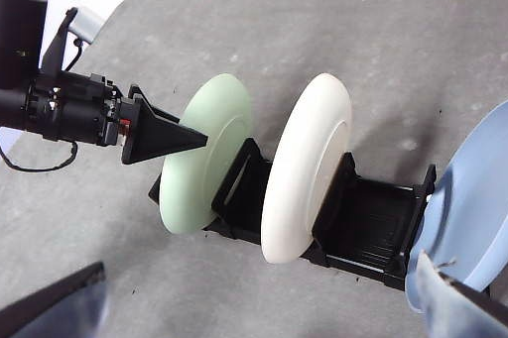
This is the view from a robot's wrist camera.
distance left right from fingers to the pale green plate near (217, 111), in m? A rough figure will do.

0.05 meters to the left

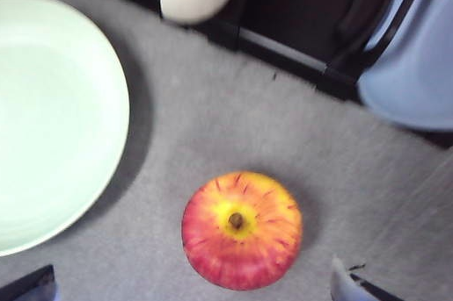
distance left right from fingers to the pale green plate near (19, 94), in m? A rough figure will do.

0.14 meters to the left

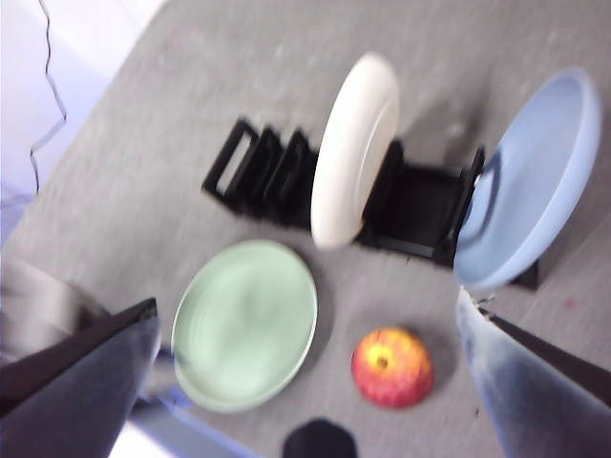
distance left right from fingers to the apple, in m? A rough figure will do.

0.07 meters to the right

